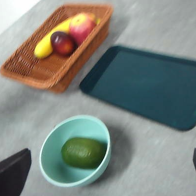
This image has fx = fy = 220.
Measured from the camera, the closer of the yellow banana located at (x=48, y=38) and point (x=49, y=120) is point (x=49, y=120).
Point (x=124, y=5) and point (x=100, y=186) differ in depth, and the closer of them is point (x=100, y=186).
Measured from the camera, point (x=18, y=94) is 0.57 m away.
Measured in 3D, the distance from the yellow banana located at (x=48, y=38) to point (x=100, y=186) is 0.40 m.
